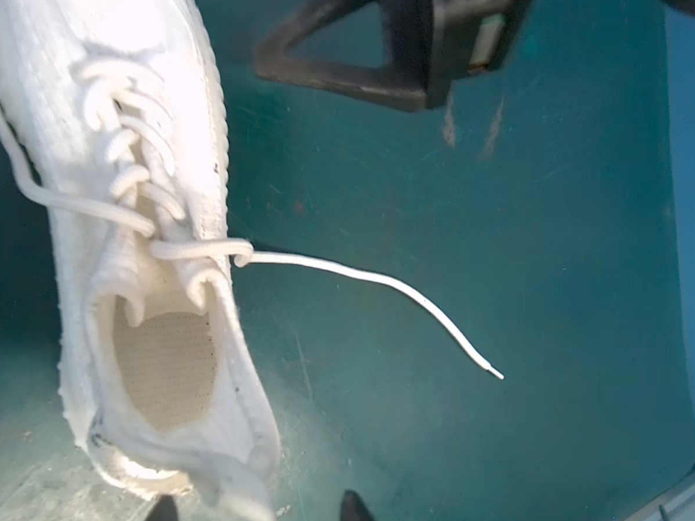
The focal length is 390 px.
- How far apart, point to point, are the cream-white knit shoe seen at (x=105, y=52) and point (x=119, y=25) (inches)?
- 0.6 in.
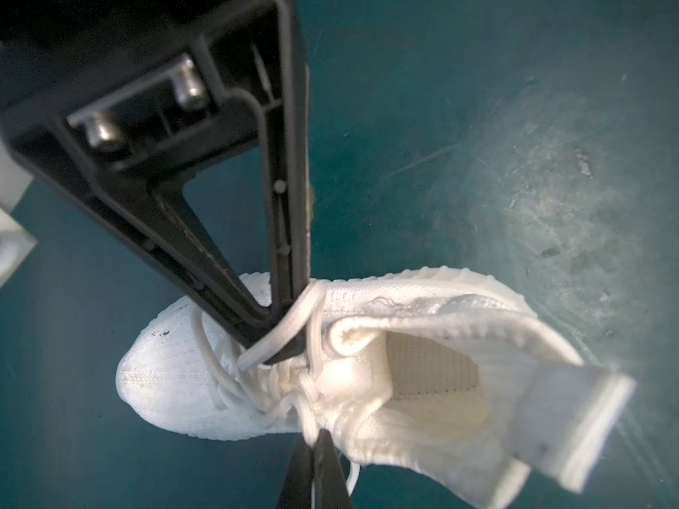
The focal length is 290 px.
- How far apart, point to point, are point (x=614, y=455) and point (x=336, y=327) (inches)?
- 6.2 in.
